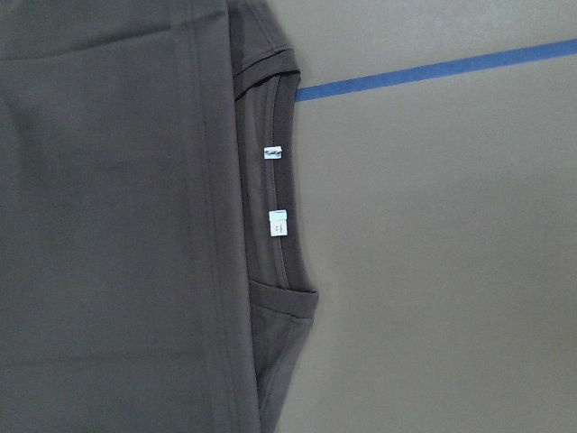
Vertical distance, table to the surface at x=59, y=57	0.0cm.
